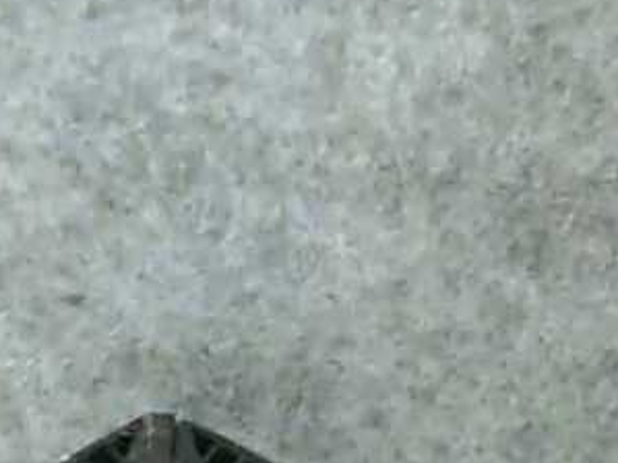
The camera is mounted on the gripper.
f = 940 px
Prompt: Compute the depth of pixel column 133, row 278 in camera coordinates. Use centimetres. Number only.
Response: 12.6

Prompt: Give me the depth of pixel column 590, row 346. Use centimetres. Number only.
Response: 14.0

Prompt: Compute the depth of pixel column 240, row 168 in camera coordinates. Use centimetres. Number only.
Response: 12.8

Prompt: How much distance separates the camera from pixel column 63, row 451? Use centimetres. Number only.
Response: 12.6

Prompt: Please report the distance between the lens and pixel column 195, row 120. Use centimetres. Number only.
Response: 12.6

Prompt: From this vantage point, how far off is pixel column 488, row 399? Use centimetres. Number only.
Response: 13.8

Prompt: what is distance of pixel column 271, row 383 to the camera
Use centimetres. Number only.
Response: 13.1

